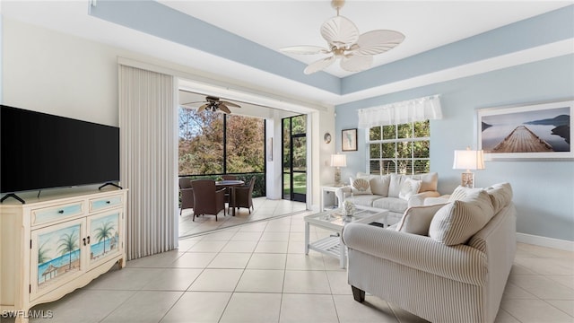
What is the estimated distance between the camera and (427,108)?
4.11 m

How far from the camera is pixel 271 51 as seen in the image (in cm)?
363

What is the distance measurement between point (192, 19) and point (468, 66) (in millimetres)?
3781

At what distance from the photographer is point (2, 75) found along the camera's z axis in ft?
6.79

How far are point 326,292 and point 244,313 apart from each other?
733 mm

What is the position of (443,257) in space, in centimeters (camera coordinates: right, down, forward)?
(95, 59, 143)

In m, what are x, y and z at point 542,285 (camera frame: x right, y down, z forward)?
(2.33, 1.13, 2.15)

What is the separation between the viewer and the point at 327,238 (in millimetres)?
3287

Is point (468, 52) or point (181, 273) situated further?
point (468, 52)

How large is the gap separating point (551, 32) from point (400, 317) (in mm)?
3510

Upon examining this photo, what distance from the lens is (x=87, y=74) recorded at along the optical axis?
2.53 meters

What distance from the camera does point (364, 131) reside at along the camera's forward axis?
5129 millimetres

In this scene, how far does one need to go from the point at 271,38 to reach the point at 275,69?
493 millimetres

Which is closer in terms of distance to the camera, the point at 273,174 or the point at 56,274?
the point at 56,274

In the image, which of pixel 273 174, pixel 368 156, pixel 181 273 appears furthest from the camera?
pixel 273 174

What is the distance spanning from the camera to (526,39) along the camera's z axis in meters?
2.81

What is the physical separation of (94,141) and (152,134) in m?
0.68

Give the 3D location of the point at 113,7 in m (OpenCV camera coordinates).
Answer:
(-1.67, -1.48, 2.26)

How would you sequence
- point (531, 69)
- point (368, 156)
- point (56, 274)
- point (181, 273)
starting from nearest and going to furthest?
1. point (56, 274)
2. point (181, 273)
3. point (531, 69)
4. point (368, 156)

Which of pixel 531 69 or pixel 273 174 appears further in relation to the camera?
pixel 273 174

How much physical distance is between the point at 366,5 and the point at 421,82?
2.07 m

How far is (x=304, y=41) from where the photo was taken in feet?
11.1

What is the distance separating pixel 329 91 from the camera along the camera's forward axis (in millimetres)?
4645
